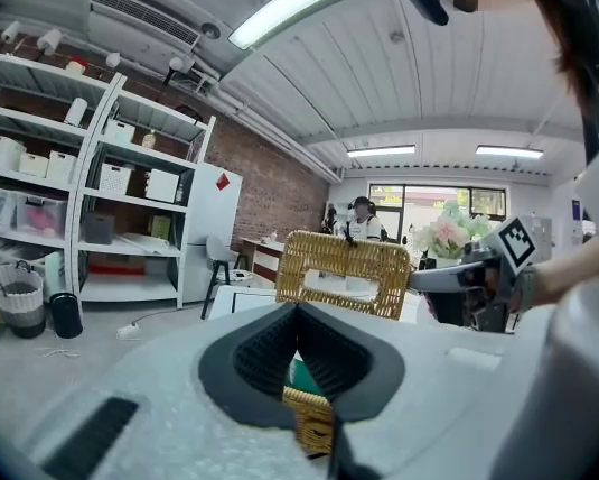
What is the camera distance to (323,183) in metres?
4.59

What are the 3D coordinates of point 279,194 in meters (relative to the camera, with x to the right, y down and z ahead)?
(-0.402, -0.900, 3.258)

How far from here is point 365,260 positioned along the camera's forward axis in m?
0.23

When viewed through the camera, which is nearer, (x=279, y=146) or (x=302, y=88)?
(x=302, y=88)

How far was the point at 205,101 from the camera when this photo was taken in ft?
5.36

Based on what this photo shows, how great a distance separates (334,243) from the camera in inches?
9.42

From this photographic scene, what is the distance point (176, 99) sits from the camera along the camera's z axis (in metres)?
1.39

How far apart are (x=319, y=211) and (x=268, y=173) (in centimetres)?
213.1

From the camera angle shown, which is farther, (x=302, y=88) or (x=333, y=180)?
(x=333, y=180)

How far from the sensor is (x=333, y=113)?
223.6 centimetres

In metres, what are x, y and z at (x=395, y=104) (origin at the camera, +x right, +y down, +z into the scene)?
(1.370, -1.844, 1.736)

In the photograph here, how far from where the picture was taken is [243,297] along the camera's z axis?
1.486 feet

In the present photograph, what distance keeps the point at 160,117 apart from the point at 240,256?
1.68 meters

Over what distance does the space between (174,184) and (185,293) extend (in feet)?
3.58

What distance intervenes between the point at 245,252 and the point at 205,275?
0.88 metres

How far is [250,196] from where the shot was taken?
2.70 meters

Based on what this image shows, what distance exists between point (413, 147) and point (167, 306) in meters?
3.92

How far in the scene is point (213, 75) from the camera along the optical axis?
4.357ft

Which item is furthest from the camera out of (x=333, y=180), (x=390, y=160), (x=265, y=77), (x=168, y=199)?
(x=333, y=180)

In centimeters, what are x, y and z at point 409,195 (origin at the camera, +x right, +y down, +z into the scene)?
(292.9, -111.6, 395.0)

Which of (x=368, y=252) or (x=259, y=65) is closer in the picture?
(x=368, y=252)

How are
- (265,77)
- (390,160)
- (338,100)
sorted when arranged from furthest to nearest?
(390,160), (338,100), (265,77)

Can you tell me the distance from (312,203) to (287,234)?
3.988 ft
